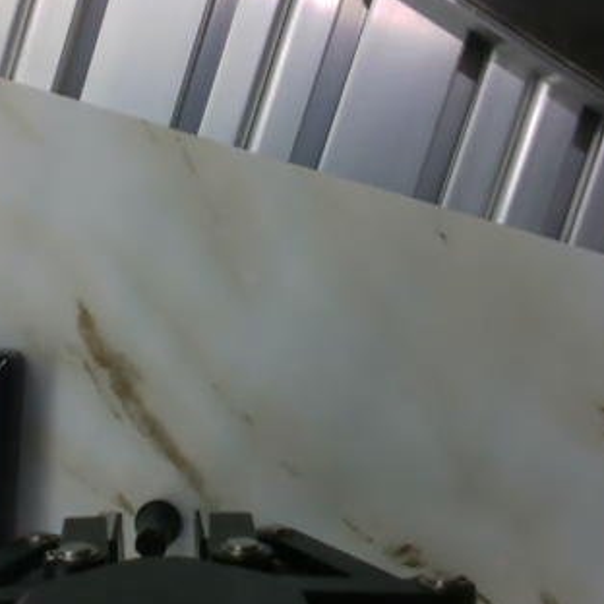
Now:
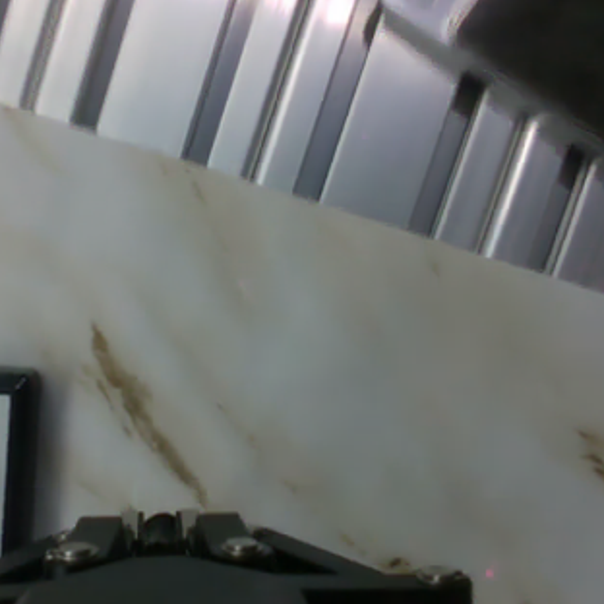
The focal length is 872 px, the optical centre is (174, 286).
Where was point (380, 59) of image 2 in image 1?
[380, 18]
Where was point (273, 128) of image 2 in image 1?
[268, 92]
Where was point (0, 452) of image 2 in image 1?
out of view
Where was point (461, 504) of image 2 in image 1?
[475, 490]
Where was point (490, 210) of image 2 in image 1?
[500, 175]
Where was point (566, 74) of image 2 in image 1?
[578, 26]
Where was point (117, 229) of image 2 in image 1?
[103, 201]
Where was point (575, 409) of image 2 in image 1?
[595, 387]
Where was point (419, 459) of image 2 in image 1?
[428, 443]
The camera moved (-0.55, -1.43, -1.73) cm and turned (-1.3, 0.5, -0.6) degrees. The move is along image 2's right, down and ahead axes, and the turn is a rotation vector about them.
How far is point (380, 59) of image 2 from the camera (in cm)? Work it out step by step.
Match in image 1: (380, 18)
Lens distortion: small
With the camera's turn undone = (380, 18) rotated by (1.3, -0.5, 0.6) degrees = (376, -1)
Parallax in y = -1 - 59 = -60 px
Pixels from centre = -1 - 286 = -287 px
Depth = (focal length * move down - pixels from centre * move ahead) / parallax = (872 * (-1.43) - (-287) * (-1.73)) / (-60) = (-1246.96 - 496.51) / (-60) = -1743.47 / (-60) = 29.1 cm
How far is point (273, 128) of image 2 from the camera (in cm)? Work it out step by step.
Match in image 1: (268, 92)
Lens distortion: small
With the camera's turn undone = (268, 92) rotated by (1.3, -0.5, 0.6) degrees = (263, 72)
Parallax in y = 72 - 128 = -56 px
Pixels from centre = 72 - 286 = -214 px
Depth = (focal length * move down - pixels from centre * move ahead) / parallax = (872 * (-1.43) - (-214) * (-1.73)) / (-56) = (-1246.96 - 370.22) / (-56) = -1617.18 / (-56) = 28.9 cm
